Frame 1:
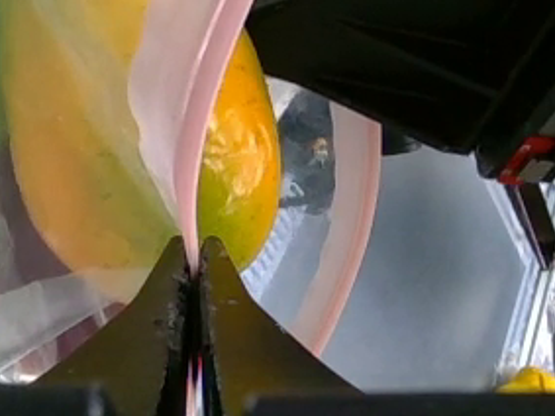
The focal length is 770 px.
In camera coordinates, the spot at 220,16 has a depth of 5.8 in.
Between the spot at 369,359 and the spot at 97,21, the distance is 22.6 in.
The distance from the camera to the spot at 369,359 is 27.9 in.
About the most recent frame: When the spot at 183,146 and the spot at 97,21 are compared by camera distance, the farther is the spot at 97,21.
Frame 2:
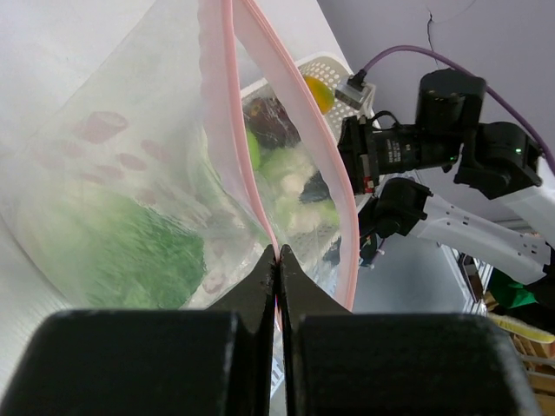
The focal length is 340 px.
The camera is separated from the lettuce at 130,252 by 15.5 in.
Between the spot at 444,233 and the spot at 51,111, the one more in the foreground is the spot at 51,111.
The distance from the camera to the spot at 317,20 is 26.7 in.
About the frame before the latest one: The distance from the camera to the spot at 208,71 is 5.8 in.
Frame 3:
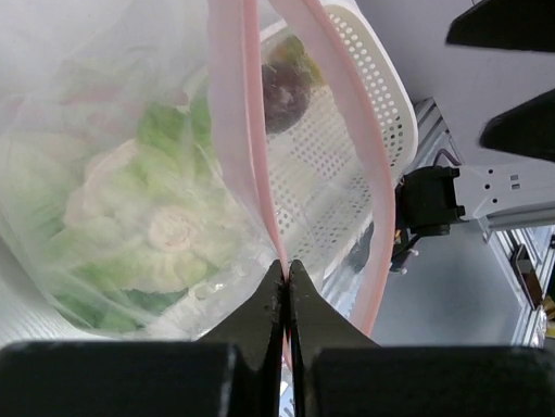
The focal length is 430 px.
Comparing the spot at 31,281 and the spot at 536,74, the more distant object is the spot at 536,74.
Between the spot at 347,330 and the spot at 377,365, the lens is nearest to the spot at 377,365.
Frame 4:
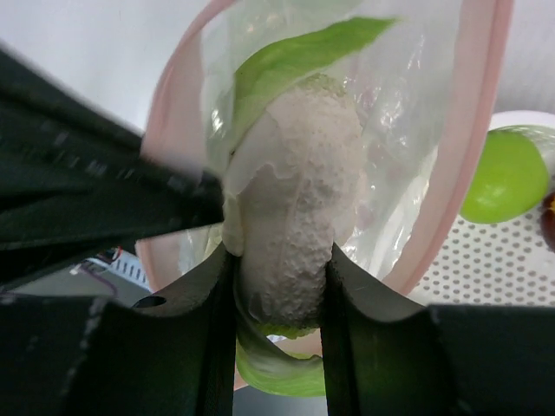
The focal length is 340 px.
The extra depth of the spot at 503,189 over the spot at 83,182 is 7.3 in.
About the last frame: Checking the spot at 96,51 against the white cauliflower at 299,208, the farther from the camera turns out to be the spot at 96,51.
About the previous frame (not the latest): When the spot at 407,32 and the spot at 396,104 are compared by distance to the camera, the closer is the spot at 396,104.
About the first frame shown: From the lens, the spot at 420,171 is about 32.2 in away.
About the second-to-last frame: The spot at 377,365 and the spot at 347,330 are 2.2 in apart.
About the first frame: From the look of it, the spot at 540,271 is 41.8 in from the camera.
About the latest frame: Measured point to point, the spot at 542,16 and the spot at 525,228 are 7.7 in apart.
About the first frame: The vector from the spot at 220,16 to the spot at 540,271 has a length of 39.0 in.
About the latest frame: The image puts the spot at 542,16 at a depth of 11.6 in.
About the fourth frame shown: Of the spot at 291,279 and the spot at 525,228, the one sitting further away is the spot at 525,228.
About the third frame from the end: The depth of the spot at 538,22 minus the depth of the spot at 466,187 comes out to -8.6 in.
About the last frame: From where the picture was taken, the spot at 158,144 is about 3.6 in away.
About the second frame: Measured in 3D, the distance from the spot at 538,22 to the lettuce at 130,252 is 28.6 in.
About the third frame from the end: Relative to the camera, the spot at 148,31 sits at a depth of 17.4 in.
